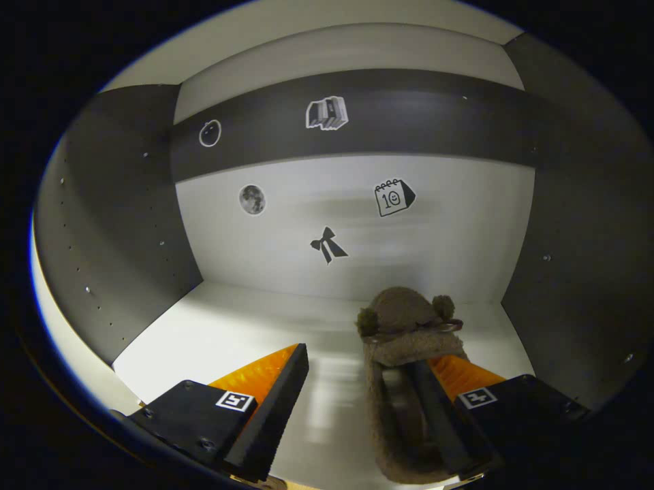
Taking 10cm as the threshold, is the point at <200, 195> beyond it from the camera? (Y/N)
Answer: Y
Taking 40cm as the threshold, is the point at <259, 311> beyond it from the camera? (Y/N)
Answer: N
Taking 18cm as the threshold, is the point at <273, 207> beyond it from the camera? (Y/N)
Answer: Y
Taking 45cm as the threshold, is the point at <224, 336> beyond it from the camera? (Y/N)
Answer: N
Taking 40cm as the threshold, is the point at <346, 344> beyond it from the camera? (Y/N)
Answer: N
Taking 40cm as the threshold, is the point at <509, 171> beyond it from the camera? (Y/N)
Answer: N
